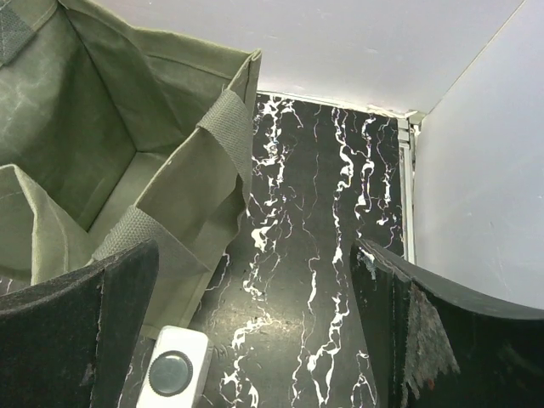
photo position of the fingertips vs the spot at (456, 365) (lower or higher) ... higher
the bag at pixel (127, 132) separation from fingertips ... 17 in
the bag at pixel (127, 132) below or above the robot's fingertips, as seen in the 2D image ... above
